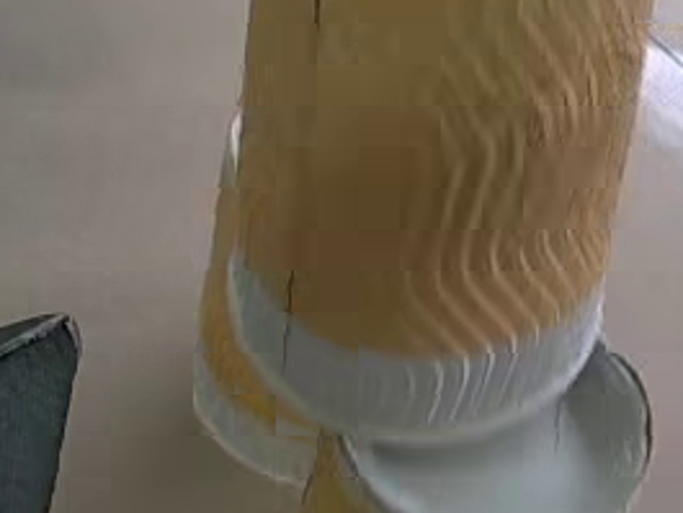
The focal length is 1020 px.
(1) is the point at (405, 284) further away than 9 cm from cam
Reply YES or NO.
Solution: YES
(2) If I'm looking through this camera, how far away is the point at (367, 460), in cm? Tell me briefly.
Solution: In this image, the depth of the point at (367, 460) is roughly 15.8 cm.
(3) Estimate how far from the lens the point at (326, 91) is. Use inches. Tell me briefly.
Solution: The distance between the lens and the point at (326, 91) is 5.2 in.
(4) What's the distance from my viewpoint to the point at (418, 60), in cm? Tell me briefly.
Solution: Along the camera's viewing axis, the point at (418, 60) is 12.4 cm out.
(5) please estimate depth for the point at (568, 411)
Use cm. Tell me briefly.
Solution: The depth of the point at (568, 411) is 17.2 cm.
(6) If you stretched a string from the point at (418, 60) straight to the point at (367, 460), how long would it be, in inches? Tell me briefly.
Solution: distance from the point at (418, 60) to the point at (367, 460) is roughly 2.6 in
